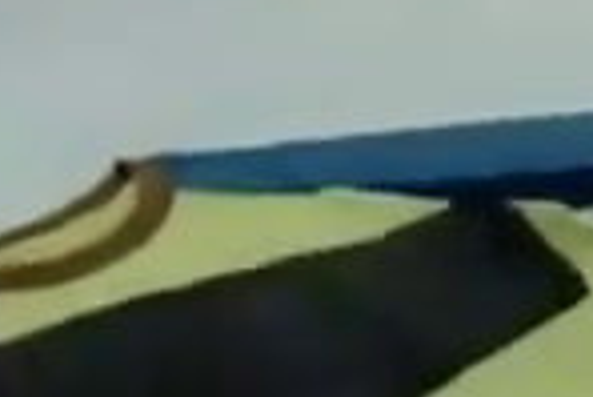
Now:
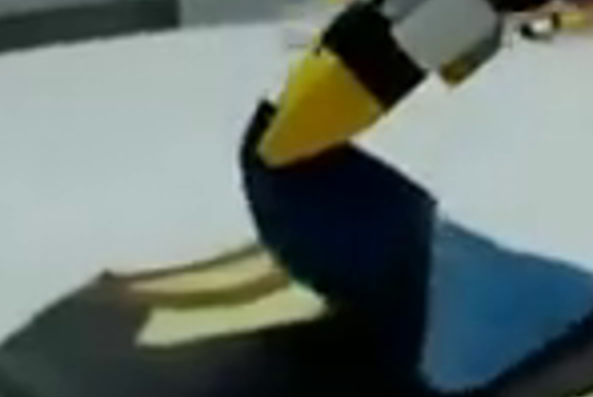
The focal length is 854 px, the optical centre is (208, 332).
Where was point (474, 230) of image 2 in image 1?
[353, 142]
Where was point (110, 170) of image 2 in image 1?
out of view
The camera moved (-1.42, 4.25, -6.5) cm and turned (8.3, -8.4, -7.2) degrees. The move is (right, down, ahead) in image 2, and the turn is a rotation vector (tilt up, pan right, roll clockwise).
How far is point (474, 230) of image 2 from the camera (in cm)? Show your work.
Match in image 1: (353, 142)
Lens distortion: too large to triangulate
Depth ~ 55.7 cm
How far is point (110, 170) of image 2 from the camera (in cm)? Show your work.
Match in image 1: out of view, so can't triangulate
Depth ~ 66.1 cm
